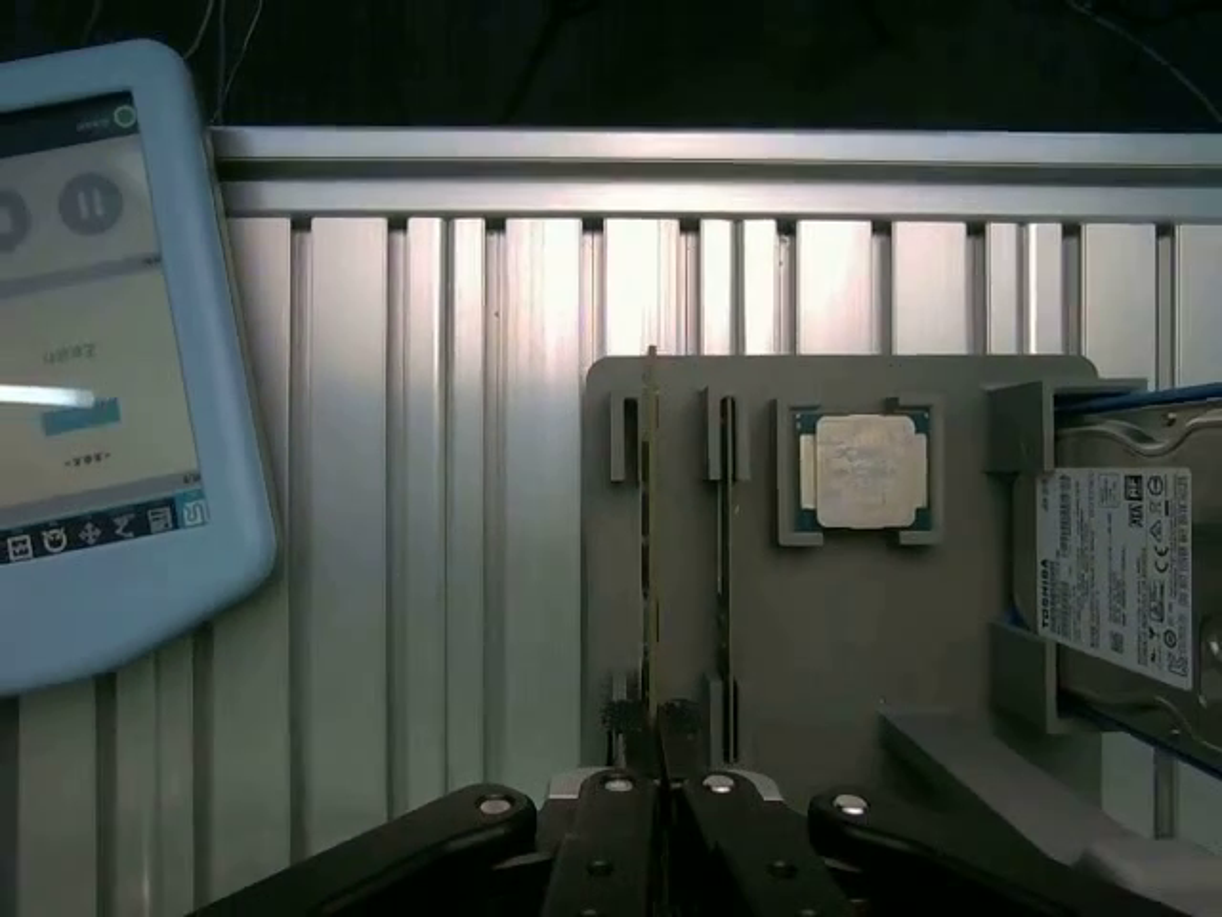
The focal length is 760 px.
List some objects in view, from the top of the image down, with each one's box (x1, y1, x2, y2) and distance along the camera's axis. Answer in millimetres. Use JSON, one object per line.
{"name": "light blue tablet", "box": [0, 42, 277, 695], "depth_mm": 271}
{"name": "gray plastic tray", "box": [582, 355, 1096, 800], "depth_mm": 299}

